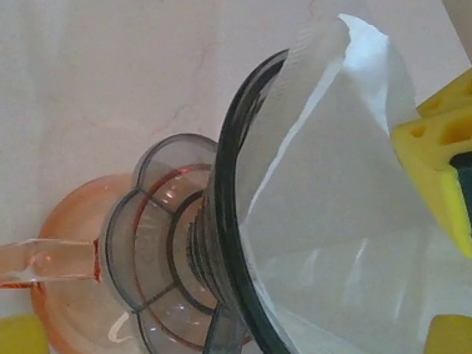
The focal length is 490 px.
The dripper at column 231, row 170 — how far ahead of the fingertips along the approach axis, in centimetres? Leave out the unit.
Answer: 3.3
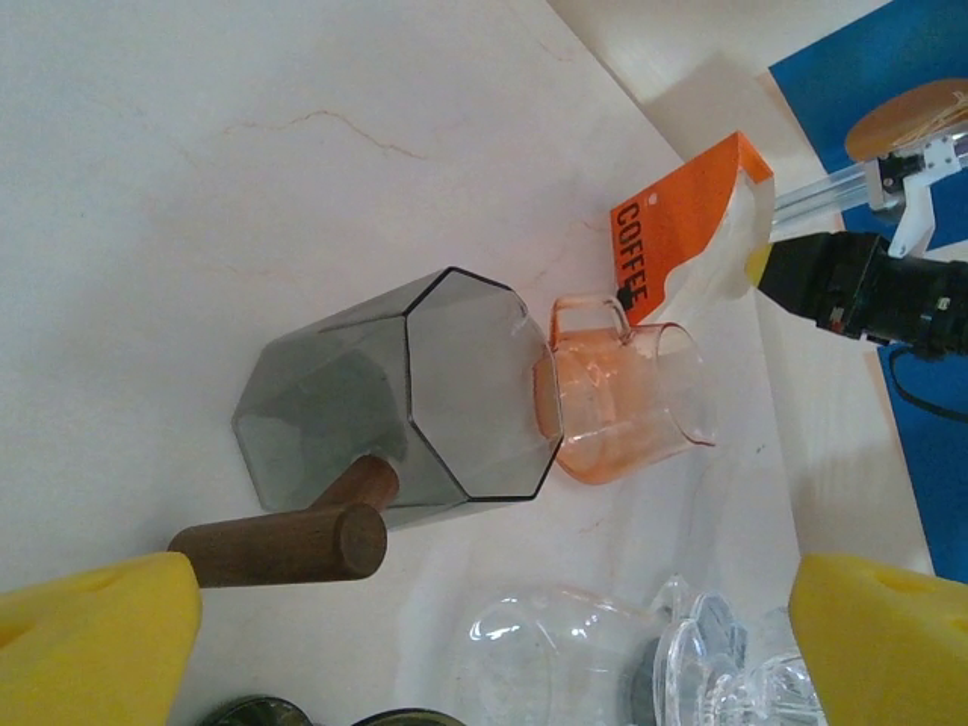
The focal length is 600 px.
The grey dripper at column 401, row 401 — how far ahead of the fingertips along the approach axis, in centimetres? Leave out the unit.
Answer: 8.3
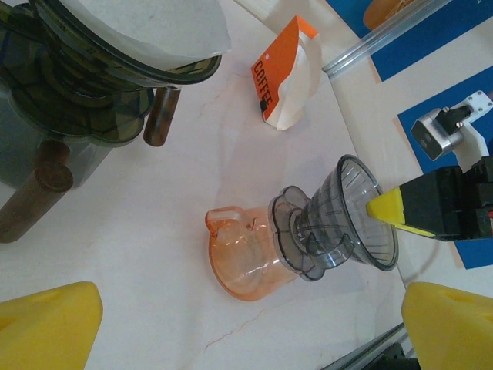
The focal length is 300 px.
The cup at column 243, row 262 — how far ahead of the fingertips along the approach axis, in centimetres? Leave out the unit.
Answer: 17.3
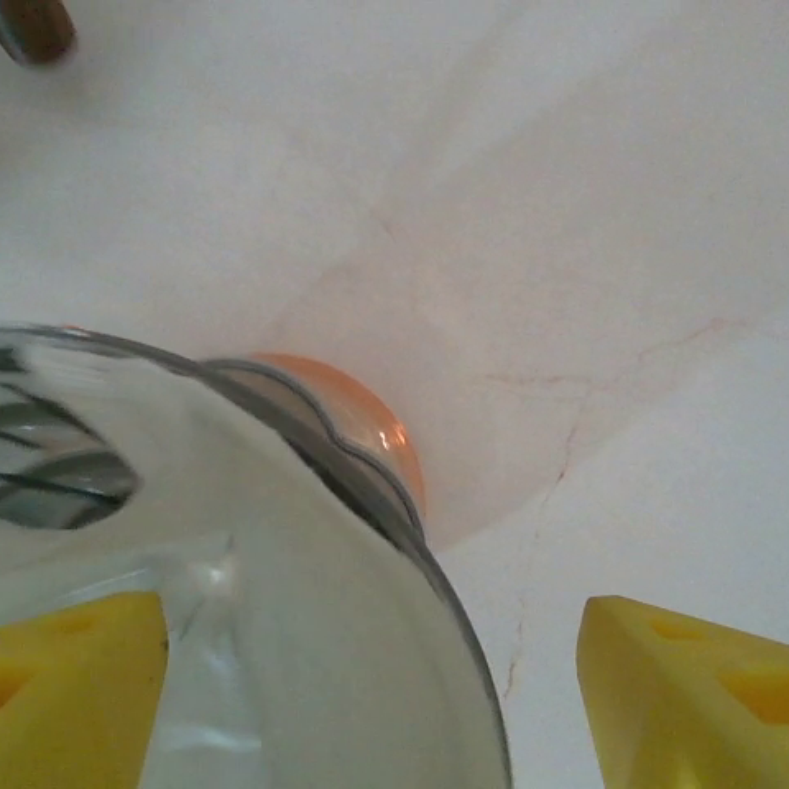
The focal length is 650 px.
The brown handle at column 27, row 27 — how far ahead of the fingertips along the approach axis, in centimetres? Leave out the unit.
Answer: 14.0
